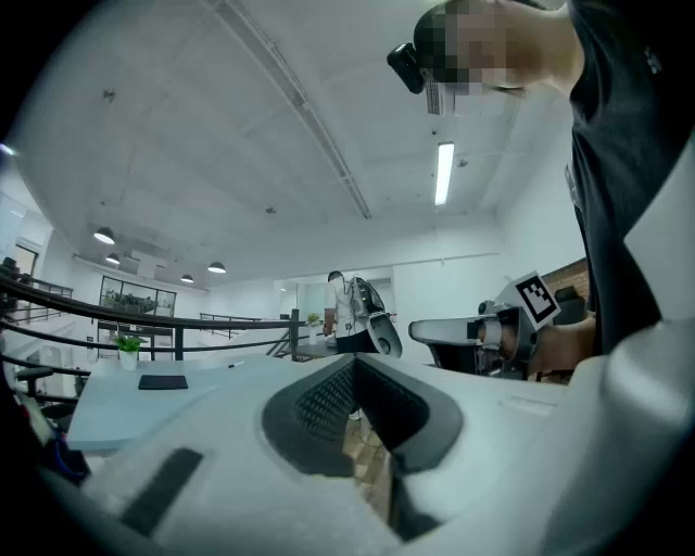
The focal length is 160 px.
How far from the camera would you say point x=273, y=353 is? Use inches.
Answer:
Approximately 127.2 inches
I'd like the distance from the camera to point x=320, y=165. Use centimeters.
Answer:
Approximately 255.7 centimeters
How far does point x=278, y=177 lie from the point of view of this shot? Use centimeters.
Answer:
Approximately 272.9 centimeters
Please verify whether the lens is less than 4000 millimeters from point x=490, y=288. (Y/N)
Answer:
Y
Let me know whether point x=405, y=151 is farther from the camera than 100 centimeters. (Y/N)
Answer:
Y
